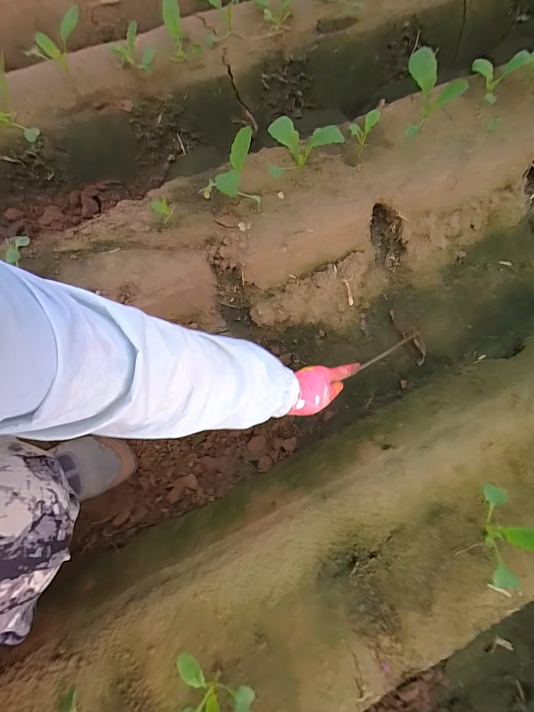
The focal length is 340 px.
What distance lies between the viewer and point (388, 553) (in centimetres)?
44.1

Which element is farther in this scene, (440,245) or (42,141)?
(42,141)

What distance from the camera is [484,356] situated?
0.63m

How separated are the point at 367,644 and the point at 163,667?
0.25m

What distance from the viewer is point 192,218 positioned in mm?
588

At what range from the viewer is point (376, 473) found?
47.0cm

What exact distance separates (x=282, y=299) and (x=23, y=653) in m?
0.59

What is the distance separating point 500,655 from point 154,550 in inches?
22.09

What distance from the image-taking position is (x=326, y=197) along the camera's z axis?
1.931 ft

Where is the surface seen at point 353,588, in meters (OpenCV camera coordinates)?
(0.110, 0.297, 0.428)

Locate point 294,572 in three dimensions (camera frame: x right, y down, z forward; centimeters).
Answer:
(3.5, 27.9, 43.1)

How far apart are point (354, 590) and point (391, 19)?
3.841 ft

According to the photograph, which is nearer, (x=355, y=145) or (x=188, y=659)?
(x=188, y=659)

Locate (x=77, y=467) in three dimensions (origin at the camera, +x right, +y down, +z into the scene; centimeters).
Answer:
(-29.6, 17.4, 52.5)

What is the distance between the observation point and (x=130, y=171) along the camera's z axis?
2.515 feet

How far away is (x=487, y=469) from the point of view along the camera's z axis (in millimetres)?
467

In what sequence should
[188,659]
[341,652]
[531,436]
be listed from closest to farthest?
[188,659] < [341,652] < [531,436]

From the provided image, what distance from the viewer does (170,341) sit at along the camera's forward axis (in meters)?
0.31

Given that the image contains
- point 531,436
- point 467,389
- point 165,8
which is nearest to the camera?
point 531,436

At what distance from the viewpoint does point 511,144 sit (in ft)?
2.00

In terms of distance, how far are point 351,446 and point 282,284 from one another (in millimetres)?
298

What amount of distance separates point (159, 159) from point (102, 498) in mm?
722

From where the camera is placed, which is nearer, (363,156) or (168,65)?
(363,156)
